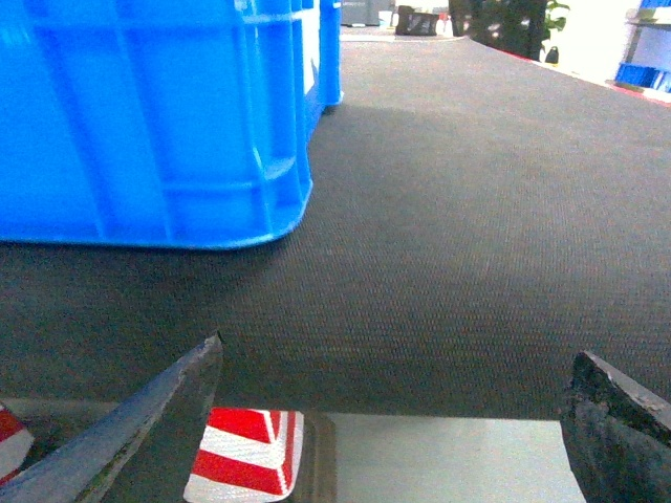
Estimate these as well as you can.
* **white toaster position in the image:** not in this picture
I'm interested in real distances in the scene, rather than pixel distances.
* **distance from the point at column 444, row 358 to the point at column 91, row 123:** 17 cm
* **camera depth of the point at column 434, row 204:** 25 cm
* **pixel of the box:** column 156, row 115
